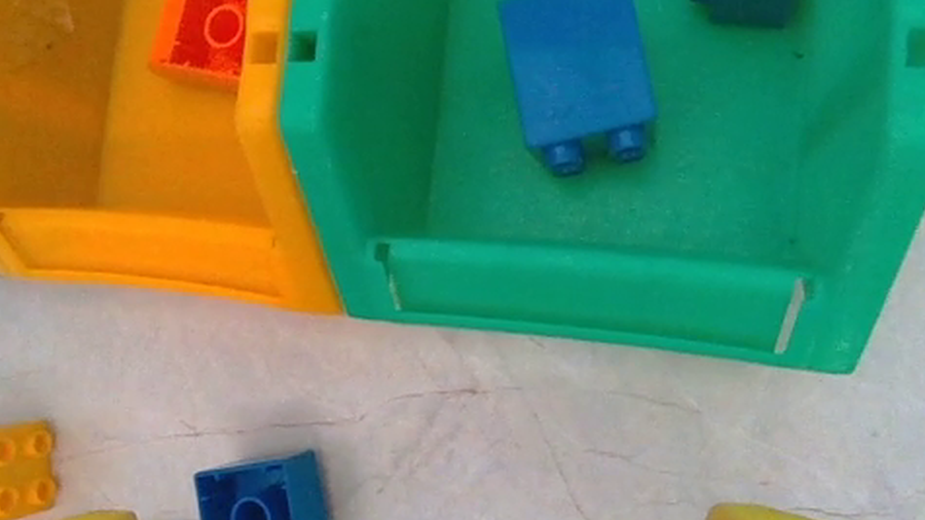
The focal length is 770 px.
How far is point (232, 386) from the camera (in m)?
0.251
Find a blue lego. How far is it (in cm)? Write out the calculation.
Position in the image: (569, 34)
Opposite edges: (515, 87), (645, 60)
Span in pixels = √((645 − 515)² + (87 − 60)²) = 133 px
True span ≈ 3.1 cm
Distance = focal length × true span ÷ span in pixels = 770 × 3.1 ÷ 133 = 17.9 cm
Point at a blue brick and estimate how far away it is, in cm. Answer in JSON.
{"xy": [263, 509], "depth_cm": 22.8}
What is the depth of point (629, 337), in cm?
17.9
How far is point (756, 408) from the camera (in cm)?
19.9
